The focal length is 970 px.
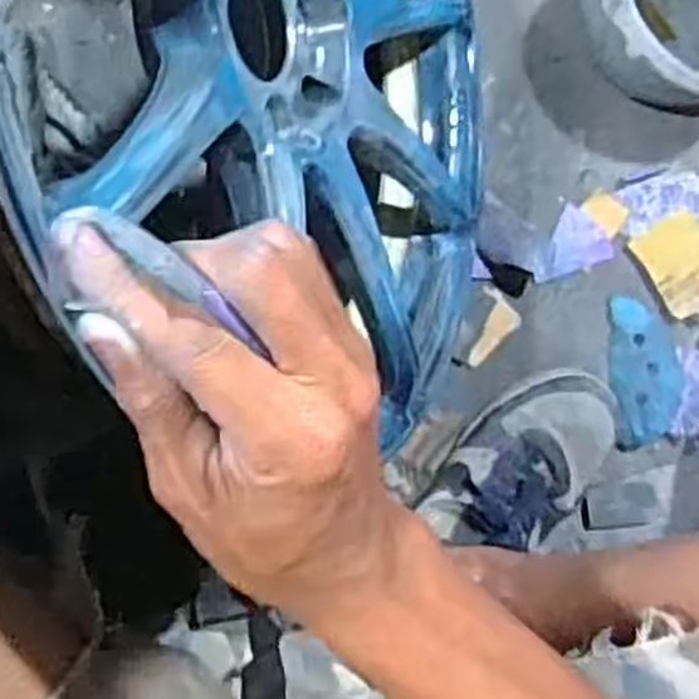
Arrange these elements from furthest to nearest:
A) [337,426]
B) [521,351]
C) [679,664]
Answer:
[521,351] > [679,664] > [337,426]

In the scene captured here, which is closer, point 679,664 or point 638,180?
point 679,664

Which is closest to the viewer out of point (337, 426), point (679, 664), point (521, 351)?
point (337, 426)

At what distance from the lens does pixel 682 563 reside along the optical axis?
560 millimetres

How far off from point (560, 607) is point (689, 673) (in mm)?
125

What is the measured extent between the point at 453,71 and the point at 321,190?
20.6 centimetres

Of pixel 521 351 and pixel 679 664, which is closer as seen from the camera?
pixel 679 664

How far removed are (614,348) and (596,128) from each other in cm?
18.7

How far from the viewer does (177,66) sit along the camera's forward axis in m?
0.370

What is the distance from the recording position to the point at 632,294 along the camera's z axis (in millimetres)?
780

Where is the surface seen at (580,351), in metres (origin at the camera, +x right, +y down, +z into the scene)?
(0.179, -0.002, 0.775)

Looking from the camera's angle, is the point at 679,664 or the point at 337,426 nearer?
the point at 337,426

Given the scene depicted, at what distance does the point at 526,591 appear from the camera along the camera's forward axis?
618 millimetres

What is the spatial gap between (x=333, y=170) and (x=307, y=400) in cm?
20.4

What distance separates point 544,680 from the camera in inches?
13.86

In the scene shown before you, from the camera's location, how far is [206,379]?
0.921 ft

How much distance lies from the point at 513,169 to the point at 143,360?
54.6 centimetres

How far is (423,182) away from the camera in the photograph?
540mm

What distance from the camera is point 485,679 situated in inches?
13.49

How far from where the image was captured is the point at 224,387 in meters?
0.281

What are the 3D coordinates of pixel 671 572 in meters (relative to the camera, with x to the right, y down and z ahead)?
(0.175, 0.118, 0.561)

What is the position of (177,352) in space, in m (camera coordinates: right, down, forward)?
(-0.049, 0.000, 0.278)

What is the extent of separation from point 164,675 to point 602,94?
0.579 m
